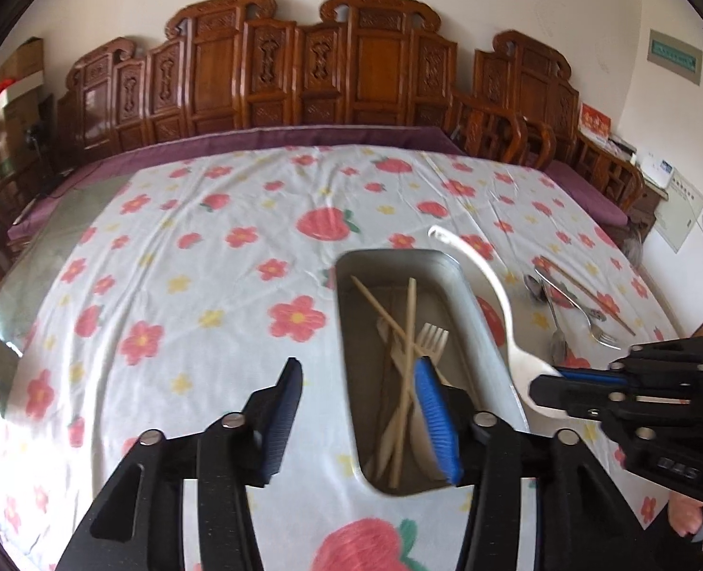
Q1. Point to the metal tray, then give the depth in inches.
A1. (393, 257), 11.1 inches

Q2. Where in the image do you see a metal fork, and how far from the camera (in inches)?
A2. (602, 336), 10.9 inches

Q3. closer to camera: the spot at (456, 318) or the spot at (210, 373)?
A3. The nearer one is the spot at (210, 373).

Q4. What distance is the pale fork at (431, 343) from the camera at?
A4. Estimated at 9.8 inches.

